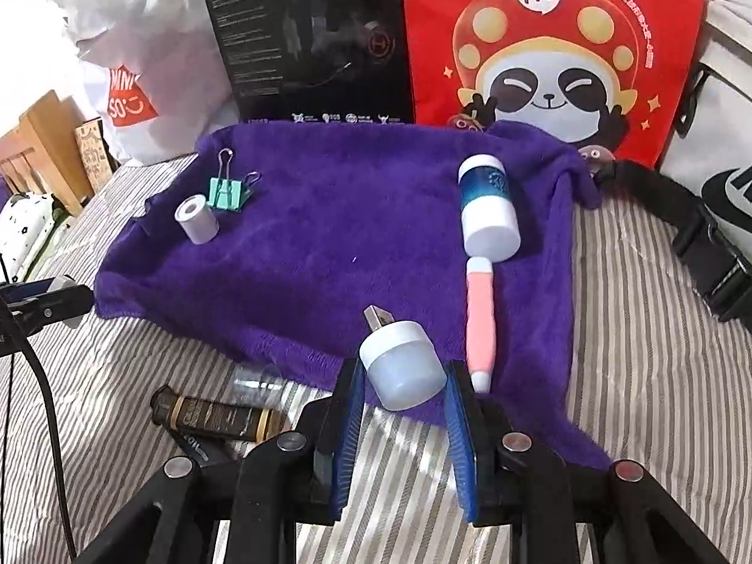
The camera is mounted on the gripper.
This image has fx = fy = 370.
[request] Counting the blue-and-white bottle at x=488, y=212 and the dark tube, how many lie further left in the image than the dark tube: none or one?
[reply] none
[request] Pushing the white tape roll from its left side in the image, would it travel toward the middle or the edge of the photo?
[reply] the middle
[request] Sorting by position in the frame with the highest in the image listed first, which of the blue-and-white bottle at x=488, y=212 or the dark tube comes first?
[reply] the blue-and-white bottle
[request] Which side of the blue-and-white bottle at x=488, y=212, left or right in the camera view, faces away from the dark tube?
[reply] right
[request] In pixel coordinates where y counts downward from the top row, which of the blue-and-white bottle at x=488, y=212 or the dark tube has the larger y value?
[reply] the dark tube
